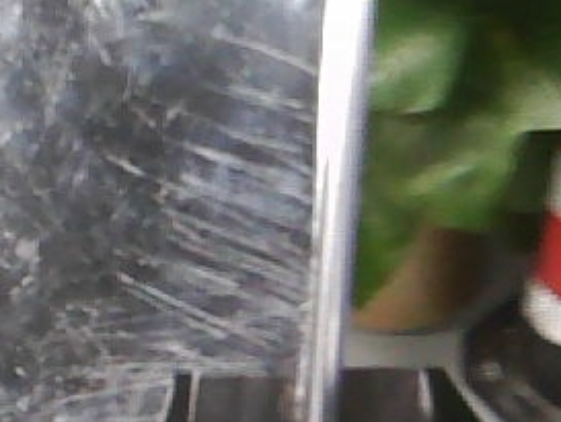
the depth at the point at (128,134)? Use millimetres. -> 158 mm, roughly.
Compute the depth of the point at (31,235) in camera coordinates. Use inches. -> Approximately 6.4 in.
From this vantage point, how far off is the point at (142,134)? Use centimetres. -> The depth is 15.7 cm.
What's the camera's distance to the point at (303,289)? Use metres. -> Close to 0.159 m.
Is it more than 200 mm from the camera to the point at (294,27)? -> Nope
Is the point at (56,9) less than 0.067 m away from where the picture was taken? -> Nope
